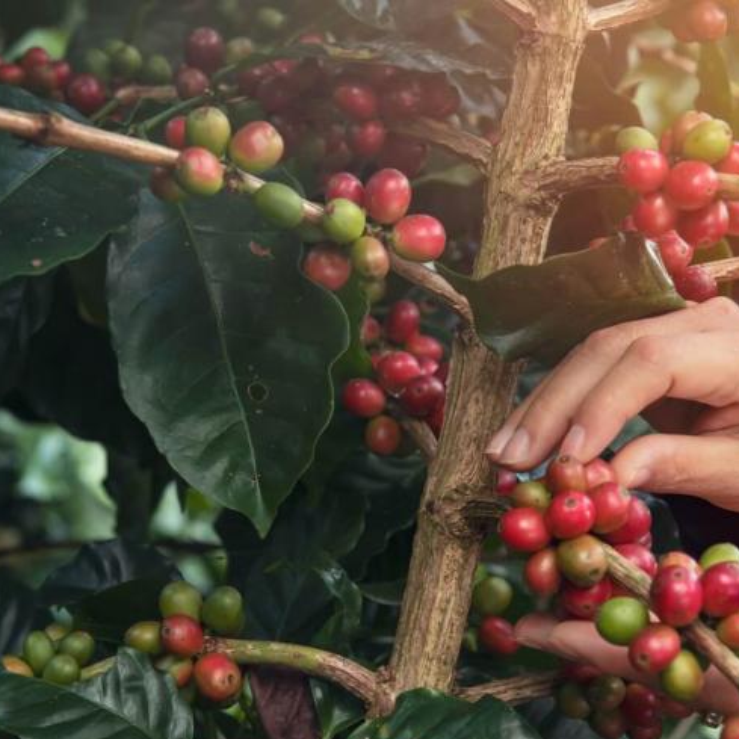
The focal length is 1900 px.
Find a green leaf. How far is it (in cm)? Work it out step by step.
Location: (224, 349)
Edge pixels: (182, 207), (266, 531)
Apparent size = √((266 − 182)² + (531 − 207)²) = 335 px
Actual size ≈ 10.4 cm
Depth = focal length × actual size ÷ apparent size = 1900 × 10.4 ÷ 335 = 59.0 cm
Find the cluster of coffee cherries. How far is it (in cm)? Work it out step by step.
Location: (686, 192)
Edge pixels: (677, 120), (700, 299)
Apparent size = √((700 − 677)² + (299 − 120)²) = 180 px
Actual size ≈ 5.5 cm
Depth = focal length × actual size ÷ apparent size = 1900 × 5.5 ÷ 180 = 58.1 cm
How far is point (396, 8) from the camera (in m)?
0.692
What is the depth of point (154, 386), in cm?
58.5
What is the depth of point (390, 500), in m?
0.711
